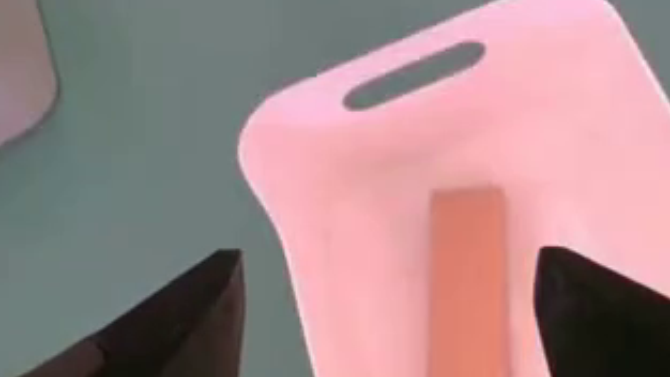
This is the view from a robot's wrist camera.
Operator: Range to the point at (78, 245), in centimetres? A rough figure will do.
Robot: 35 centimetres
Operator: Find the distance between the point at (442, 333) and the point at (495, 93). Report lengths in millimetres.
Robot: 96 millimetres
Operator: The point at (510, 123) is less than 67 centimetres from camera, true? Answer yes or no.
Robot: Yes
